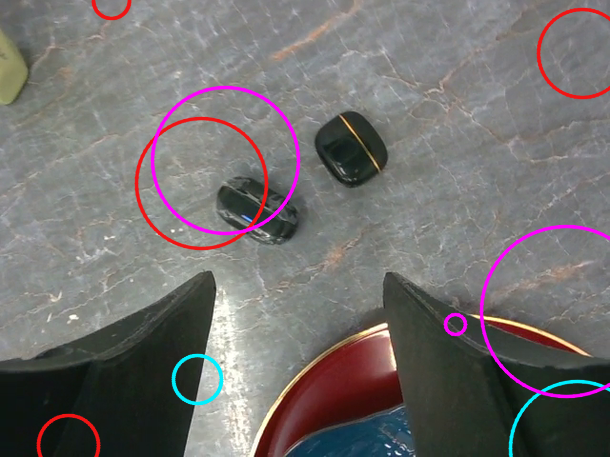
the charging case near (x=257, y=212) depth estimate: 0.274 m
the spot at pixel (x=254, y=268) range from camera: 0.299 m
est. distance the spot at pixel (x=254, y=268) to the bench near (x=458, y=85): 0.212 m
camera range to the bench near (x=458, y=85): 0.282 m
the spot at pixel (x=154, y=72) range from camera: 0.314 m
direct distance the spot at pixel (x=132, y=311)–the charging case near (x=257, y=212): 0.142 m
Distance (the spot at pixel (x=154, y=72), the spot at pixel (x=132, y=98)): 0.029 m
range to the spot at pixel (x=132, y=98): 0.316 m
